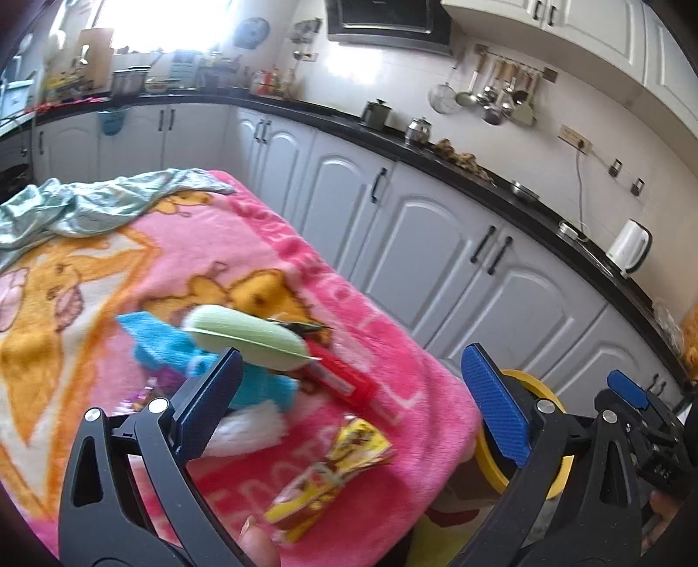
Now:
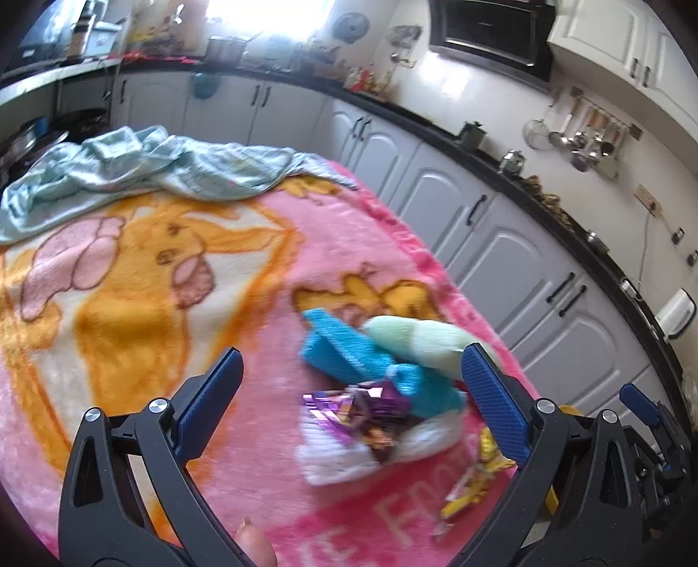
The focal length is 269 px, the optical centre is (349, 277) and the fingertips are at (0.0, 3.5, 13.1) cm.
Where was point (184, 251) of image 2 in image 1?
[65, 285]
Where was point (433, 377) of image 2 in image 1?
[242, 366]
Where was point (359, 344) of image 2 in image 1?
[166, 339]
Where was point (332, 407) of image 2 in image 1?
[137, 398]
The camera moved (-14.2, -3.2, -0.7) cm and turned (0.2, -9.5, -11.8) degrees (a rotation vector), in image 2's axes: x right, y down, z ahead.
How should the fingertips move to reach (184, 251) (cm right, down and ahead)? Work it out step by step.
In image 1: (65, 285)
Lens distortion: too large to triangulate
Estimated depth ≈ 26.7 cm
Right of the camera ≈ -18.9 cm
Down from the camera ≈ -3.0 cm
Offset = (right, down, depth) - fingertips = (-18.9, -3.0, 26.7) - (0.0, 3.5, 13.1) = (-18.9, -6.5, 13.6) cm
Between the fingers? no
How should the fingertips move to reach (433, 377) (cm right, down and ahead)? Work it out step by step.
In image 1: (242, 366)
Lens distortion: too large to triangulate
Estimated depth ≈ 21.3 cm
Right of the camera ≈ 7.3 cm
Down from the camera ≈ 8.6 cm
Offset = (right, down, depth) - fingertips = (7.3, 8.6, 21.3) - (0.0, 3.5, 13.1) = (7.3, 5.1, 8.2) cm
Between the fingers? no
